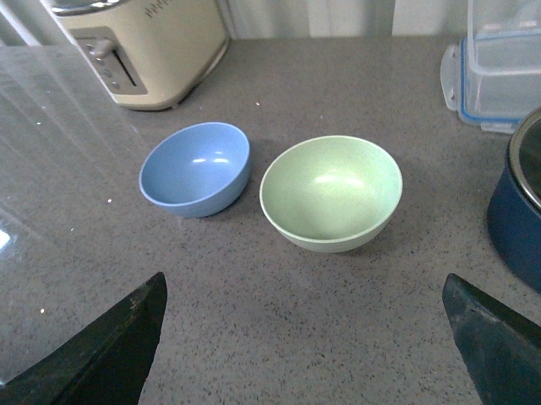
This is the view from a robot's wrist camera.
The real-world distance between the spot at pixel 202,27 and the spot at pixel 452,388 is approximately 61.4 centimetres.
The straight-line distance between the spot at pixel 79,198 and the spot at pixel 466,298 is 51.2 centimetres.
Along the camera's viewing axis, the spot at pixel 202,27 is 58.2 centimetres out.
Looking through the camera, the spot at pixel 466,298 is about 8.9 centimetres away.
